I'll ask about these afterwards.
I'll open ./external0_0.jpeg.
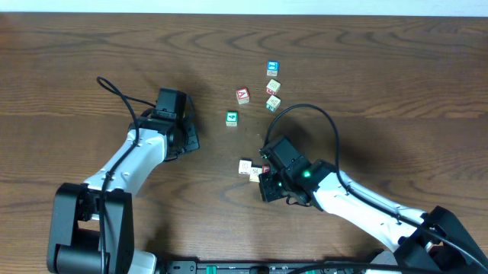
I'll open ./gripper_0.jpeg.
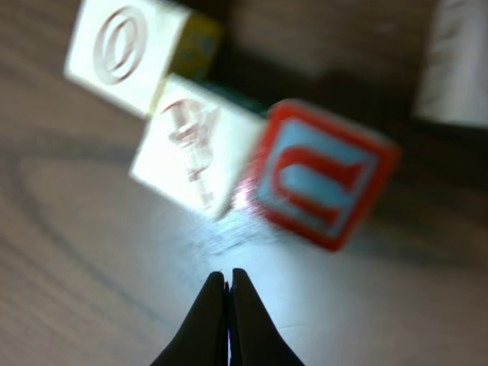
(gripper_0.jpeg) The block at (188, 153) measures 2.9 centimetres across.
